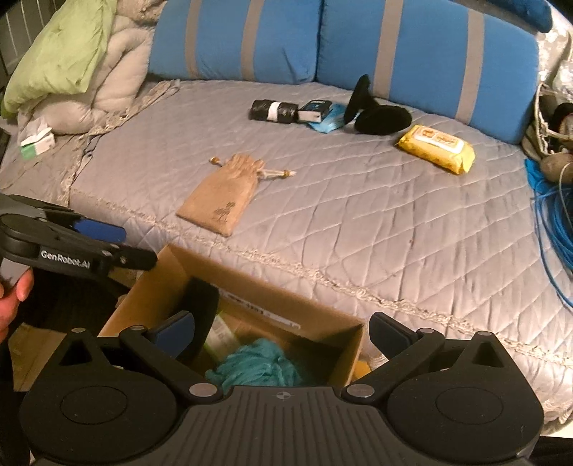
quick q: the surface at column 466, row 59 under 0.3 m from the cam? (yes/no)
No.

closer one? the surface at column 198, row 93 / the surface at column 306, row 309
The surface at column 306, row 309, I think.

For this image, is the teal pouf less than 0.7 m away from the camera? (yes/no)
Yes.

